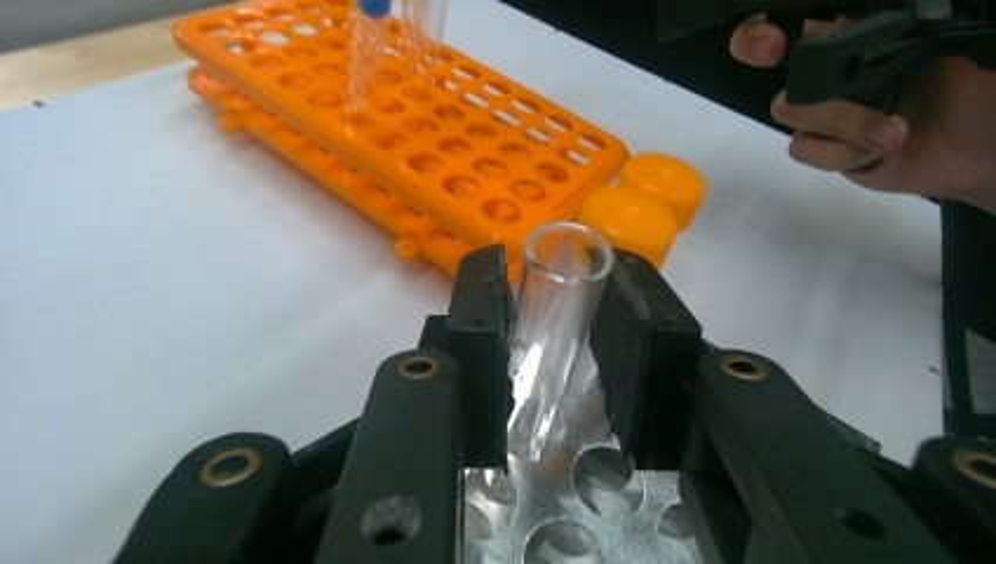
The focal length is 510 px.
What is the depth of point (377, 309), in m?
0.240
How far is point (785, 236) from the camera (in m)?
0.339
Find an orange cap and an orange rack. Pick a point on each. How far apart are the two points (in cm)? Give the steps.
Orange cap: pixel (654, 172), depth ≈ 12.4 cm
Orange rack: pixel (461, 158), depth ≈ 24.9 cm
Offset across the image ≈ 6.5 cm
Depth offset = 24.9 − 12.4 = 12.5 cm
Total distance = √(offset across the image² + depth offset²) = √(6.5² + 12.5²) = 14.1 cm
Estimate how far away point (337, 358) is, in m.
0.218
